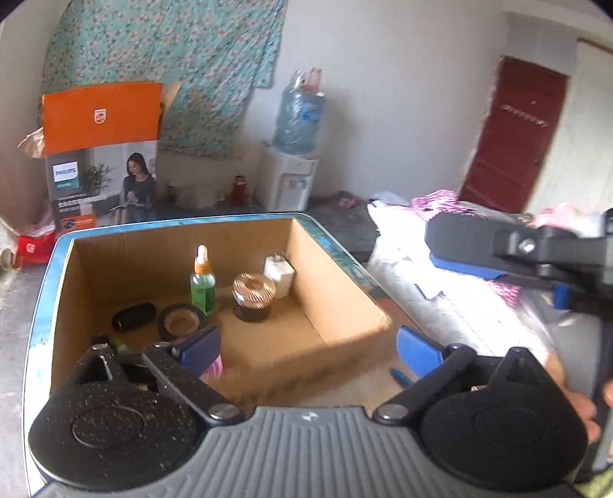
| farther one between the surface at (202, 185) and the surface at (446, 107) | the surface at (446, 107) |
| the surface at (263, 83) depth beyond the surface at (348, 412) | 1.38m |
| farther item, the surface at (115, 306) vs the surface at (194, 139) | the surface at (194, 139) |
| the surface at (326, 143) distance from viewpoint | 1.86m |
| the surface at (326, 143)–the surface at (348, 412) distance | 2.00m |
